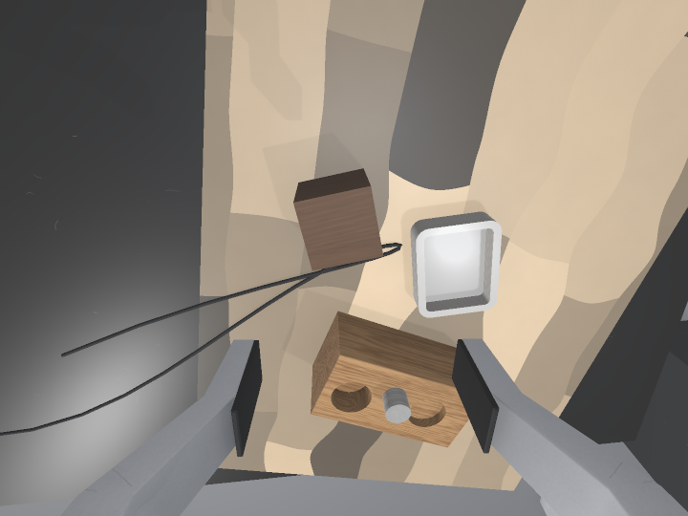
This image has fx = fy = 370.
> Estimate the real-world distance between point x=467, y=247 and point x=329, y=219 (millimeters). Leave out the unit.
127
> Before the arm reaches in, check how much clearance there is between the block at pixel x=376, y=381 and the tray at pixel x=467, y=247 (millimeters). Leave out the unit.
32
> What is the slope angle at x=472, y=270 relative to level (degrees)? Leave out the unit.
0
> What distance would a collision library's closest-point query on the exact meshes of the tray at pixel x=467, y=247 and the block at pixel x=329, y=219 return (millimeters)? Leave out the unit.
29
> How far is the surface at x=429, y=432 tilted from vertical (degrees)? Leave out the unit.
90
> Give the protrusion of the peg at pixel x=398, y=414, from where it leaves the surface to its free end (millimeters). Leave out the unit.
17
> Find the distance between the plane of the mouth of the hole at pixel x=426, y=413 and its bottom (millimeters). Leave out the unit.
8
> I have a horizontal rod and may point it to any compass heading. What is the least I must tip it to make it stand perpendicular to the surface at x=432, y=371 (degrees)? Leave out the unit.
0
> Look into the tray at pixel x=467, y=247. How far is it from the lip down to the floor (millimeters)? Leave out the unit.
14
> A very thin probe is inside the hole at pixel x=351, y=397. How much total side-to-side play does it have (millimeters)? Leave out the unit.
33
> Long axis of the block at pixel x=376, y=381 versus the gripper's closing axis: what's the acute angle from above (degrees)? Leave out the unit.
21
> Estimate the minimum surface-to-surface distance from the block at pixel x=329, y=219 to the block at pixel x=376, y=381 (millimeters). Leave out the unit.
69
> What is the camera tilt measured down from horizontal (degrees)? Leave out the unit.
64
